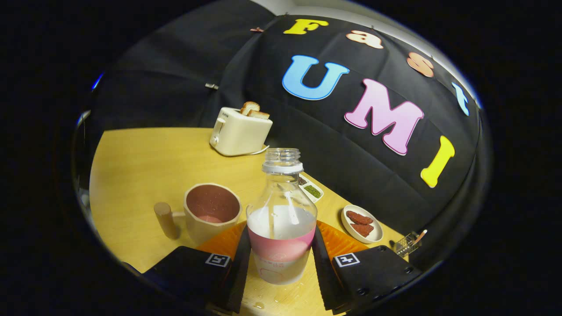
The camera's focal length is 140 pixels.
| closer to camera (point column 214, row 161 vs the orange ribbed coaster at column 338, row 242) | the orange ribbed coaster at column 338, row 242 |
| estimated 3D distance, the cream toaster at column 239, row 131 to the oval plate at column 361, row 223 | 20.6 inches |
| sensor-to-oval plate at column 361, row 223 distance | 14.6 inches |
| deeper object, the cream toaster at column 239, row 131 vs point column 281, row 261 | the cream toaster at column 239, row 131 |
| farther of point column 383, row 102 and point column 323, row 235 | point column 383, row 102 |
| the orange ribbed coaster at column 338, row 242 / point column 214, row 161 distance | 17.6 inches |
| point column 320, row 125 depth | 24.3 inches |
